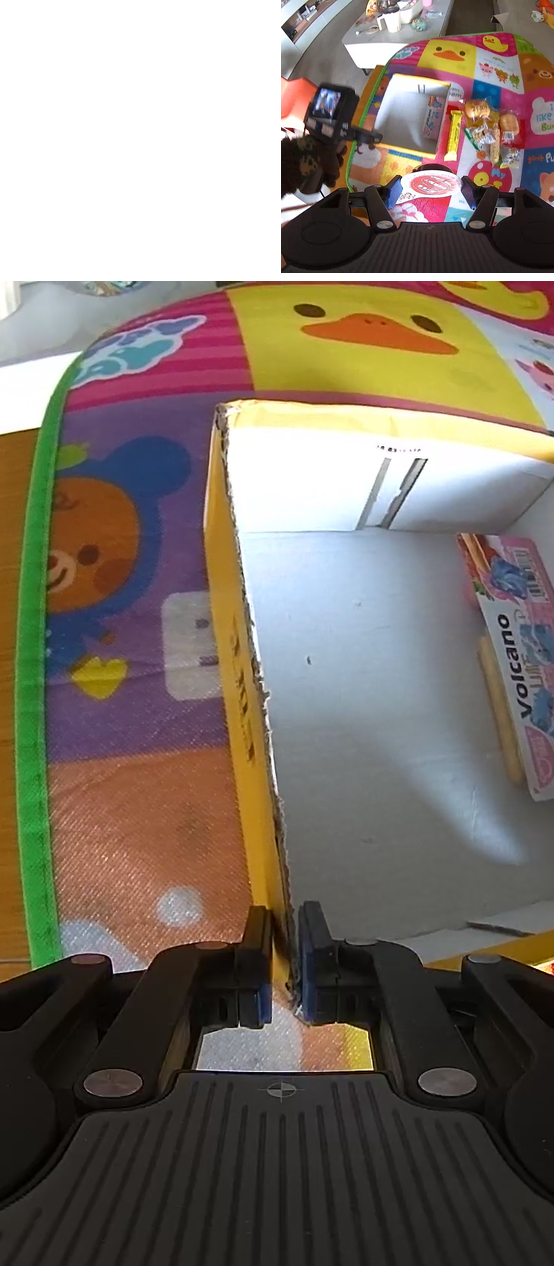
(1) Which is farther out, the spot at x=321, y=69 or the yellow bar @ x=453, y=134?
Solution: the spot at x=321, y=69
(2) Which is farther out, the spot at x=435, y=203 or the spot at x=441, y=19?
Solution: the spot at x=441, y=19
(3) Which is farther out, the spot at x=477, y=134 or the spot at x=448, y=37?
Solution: the spot at x=448, y=37
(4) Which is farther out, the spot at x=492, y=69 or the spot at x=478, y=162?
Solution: the spot at x=492, y=69
